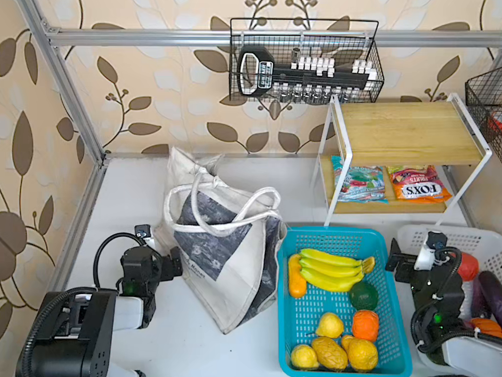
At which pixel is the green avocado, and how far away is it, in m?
(363, 295), 0.856 m
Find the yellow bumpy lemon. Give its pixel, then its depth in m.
(328, 351), 0.792 m
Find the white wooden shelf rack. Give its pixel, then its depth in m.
(371, 133), 0.818 m
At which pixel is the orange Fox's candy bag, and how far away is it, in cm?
(413, 185), 90.8 cm
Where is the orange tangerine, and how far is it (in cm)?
(366, 324), 81.8 cm
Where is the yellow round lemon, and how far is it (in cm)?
(363, 353), 77.5 cm
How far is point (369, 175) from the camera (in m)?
0.93
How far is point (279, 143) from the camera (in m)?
1.24
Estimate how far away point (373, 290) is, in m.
0.88
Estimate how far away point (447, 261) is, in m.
0.80
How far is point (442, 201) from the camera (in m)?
0.90
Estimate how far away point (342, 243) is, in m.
0.94
